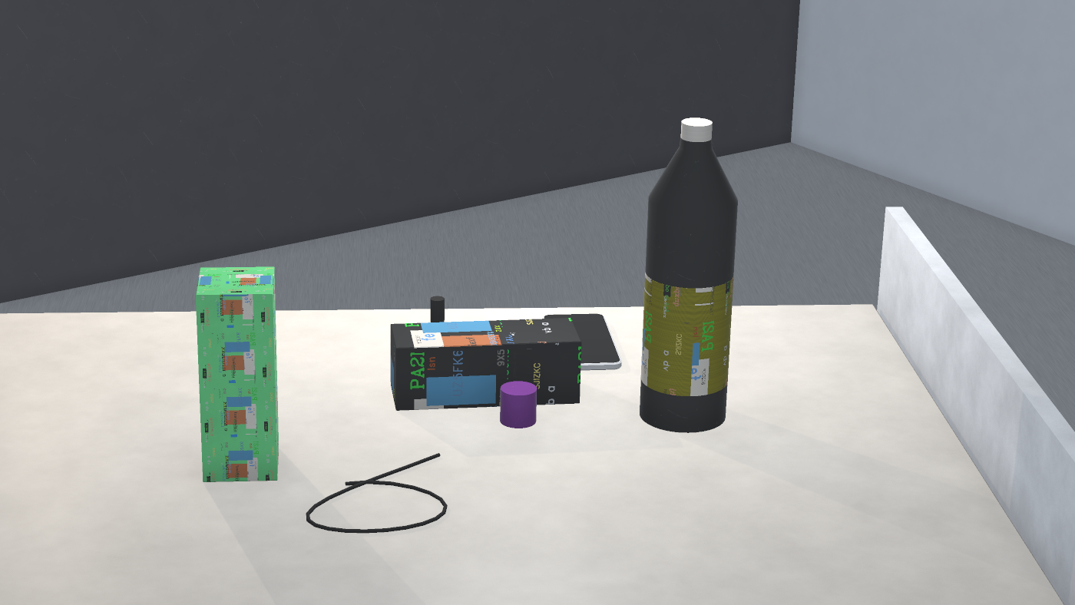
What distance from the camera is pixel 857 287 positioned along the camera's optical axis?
475.5 cm

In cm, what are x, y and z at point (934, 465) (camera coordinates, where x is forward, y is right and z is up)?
(207.7, 38.7, -15.9)

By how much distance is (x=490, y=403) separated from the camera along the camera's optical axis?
2.185 m

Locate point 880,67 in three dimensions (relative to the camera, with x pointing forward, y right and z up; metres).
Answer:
(5.469, 0.881, 0.603)

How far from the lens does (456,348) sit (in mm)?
2158

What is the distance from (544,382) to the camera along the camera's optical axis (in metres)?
2.185

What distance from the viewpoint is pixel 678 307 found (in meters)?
2.091

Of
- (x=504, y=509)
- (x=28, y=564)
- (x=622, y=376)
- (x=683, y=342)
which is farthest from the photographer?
(x=622, y=376)

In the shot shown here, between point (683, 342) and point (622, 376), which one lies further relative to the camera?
point (622, 376)

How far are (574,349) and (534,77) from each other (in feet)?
10.171

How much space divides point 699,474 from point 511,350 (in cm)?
24.8

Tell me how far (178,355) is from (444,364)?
32.3 cm

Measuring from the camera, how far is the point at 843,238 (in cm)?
506.6

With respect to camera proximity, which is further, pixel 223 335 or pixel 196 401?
pixel 196 401

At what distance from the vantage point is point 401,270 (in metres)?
4.795

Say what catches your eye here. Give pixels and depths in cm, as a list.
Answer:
- bottle [689, 289]: 208.2 cm

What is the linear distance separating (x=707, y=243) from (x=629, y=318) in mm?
375

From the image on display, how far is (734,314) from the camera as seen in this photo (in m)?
2.447
